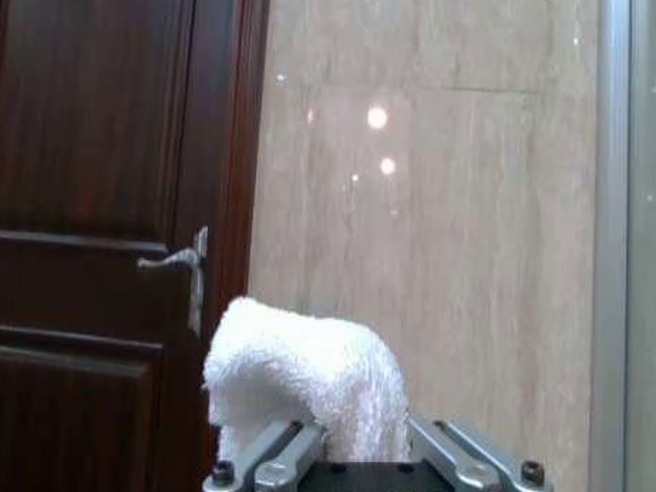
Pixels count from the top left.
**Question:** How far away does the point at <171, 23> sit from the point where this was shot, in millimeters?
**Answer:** It's roughly 886 millimeters from the lens.

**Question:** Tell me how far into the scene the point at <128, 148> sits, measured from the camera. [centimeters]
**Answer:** Depth: 87 centimeters.

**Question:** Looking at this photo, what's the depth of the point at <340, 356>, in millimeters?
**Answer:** It's roughly 177 millimeters from the lens.

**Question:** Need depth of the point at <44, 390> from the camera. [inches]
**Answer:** About 33 inches.

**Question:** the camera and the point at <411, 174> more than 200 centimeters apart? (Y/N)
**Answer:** N.

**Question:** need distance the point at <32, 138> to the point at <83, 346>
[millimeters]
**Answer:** It's about 328 millimeters.

